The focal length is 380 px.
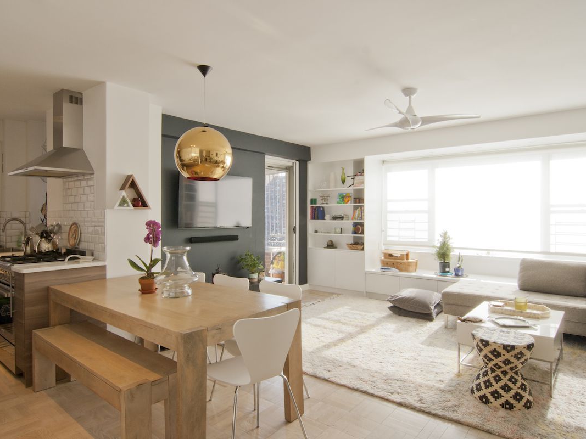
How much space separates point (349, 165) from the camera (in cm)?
669

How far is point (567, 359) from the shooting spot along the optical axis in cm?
351

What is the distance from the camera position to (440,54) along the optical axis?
283 centimetres

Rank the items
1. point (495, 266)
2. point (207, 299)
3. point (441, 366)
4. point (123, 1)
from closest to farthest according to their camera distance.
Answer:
point (123, 1), point (207, 299), point (441, 366), point (495, 266)

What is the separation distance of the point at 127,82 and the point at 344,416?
324cm

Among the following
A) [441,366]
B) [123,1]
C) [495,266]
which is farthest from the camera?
[495,266]

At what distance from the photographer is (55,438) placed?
7.26ft

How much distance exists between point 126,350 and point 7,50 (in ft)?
7.44

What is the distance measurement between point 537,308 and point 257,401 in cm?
276

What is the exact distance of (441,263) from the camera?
223 inches

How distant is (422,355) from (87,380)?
9.29 feet

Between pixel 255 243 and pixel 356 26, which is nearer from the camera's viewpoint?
pixel 356 26

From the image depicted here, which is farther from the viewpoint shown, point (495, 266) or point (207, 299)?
point (495, 266)

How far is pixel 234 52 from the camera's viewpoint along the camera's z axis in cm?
276

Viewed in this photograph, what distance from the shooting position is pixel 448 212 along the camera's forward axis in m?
6.07

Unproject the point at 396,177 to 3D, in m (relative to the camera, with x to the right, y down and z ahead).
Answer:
(1.77, -0.72, 6.53)

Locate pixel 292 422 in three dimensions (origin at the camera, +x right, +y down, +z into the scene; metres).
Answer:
(0.00, 1.31, 2.43)

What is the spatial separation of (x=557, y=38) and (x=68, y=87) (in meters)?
3.96

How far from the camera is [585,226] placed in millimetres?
5004

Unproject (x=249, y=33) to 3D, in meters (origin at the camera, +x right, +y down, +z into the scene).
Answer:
(-0.29, -1.22, 2.47)

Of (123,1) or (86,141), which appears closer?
(123,1)

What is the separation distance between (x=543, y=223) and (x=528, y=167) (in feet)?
2.63

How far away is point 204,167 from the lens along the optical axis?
2.26 metres
